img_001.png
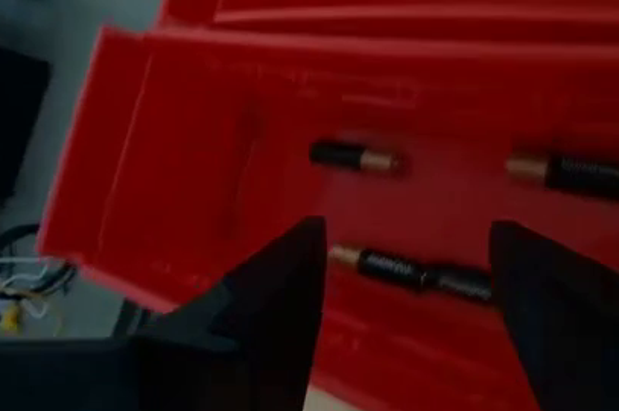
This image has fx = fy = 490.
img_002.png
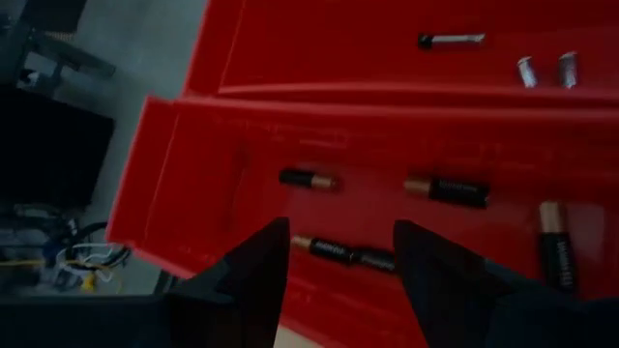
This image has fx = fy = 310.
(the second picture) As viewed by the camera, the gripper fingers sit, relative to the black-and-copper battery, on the left.
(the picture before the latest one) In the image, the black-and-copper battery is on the right.
